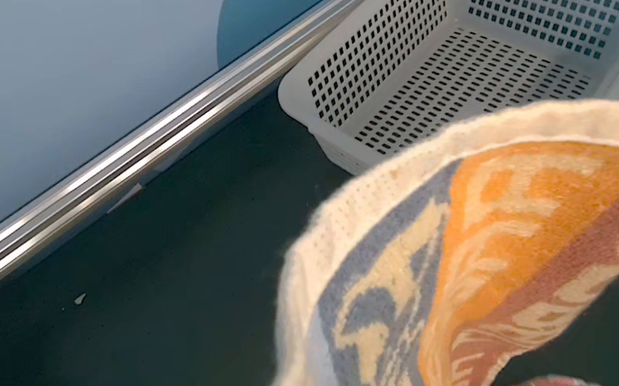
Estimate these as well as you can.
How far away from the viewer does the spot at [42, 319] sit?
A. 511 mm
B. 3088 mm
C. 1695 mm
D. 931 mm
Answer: A.
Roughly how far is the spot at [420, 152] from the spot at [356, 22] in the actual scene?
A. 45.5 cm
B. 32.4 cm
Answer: A.
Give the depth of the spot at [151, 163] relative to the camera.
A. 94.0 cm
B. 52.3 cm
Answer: B.
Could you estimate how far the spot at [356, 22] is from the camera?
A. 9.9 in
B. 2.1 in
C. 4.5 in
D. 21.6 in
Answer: D.
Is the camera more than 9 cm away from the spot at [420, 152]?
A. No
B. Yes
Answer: B.
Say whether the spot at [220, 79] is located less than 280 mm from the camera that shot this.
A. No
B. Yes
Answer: A.
